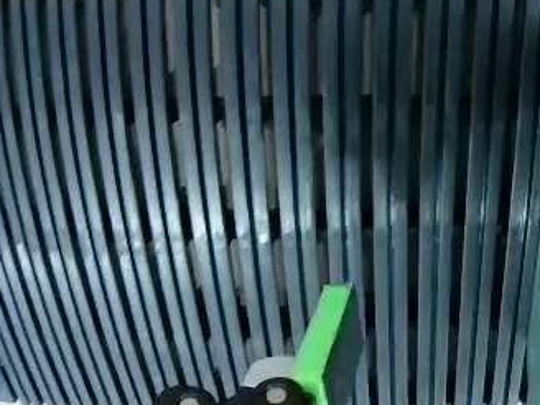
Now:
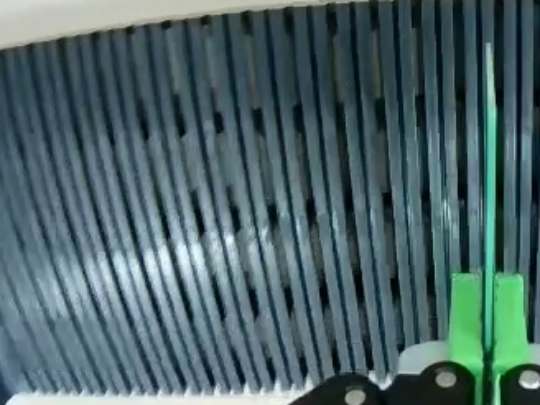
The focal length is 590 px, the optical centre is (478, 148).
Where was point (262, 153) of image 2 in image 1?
[268, 150]
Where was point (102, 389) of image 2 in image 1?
[73, 399]
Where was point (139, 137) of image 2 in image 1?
[123, 119]
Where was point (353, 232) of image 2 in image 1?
[369, 251]
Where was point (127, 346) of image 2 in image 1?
[101, 357]
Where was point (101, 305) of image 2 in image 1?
[73, 309]
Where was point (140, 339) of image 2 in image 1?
[116, 351]
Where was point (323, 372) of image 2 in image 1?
hidden
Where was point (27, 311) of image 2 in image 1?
out of view
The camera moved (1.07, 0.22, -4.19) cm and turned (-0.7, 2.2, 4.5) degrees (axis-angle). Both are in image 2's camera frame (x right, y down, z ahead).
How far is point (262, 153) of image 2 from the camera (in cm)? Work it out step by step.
In image 1: (268, 150)
Lens distortion: too large to triangulate
Depth by eye ≈ 22.5 cm
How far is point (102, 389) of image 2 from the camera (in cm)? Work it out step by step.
In image 1: (73, 399)
Lens distortion: too large to triangulate
Depth by eye ≈ 24.2 cm
